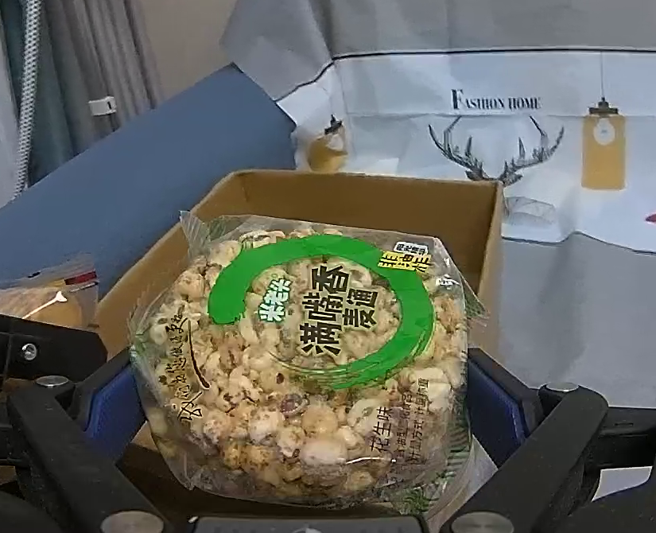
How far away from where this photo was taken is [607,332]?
517mm

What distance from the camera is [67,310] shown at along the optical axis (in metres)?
0.186

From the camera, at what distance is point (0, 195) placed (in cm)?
117.4

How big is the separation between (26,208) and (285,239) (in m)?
0.480

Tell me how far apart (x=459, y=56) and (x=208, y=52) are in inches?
22.95

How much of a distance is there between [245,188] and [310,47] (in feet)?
0.965

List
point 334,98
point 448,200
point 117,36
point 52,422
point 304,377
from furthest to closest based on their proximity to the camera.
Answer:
1. point 117,36
2. point 334,98
3. point 448,200
4. point 304,377
5. point 52,422

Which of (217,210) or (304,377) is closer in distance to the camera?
(304,377)

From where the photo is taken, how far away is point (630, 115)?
0.703 meters

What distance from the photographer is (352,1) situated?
31.20 inches

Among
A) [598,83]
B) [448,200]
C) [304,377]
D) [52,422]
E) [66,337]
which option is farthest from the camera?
[598,83]

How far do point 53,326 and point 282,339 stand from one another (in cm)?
9.1

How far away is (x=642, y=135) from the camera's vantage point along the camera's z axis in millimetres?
698

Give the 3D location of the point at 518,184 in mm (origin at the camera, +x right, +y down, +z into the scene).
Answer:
(255, -106, 761)

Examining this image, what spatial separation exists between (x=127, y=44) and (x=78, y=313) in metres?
1.097

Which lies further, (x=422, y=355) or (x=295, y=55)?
(x=295, y=55)

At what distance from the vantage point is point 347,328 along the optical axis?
118 millimetres

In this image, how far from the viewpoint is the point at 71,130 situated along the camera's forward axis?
3.314 feet

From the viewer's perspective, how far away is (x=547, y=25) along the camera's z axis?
0.717 metres

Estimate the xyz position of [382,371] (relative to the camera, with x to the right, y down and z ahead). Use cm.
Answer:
(1.0, 2.0, 11.2)

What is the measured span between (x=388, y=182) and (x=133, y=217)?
9.63 inches

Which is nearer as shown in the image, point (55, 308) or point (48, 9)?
point (55, 308)

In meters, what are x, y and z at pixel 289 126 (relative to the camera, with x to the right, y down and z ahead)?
(-0.051, -0.188, 0.788)
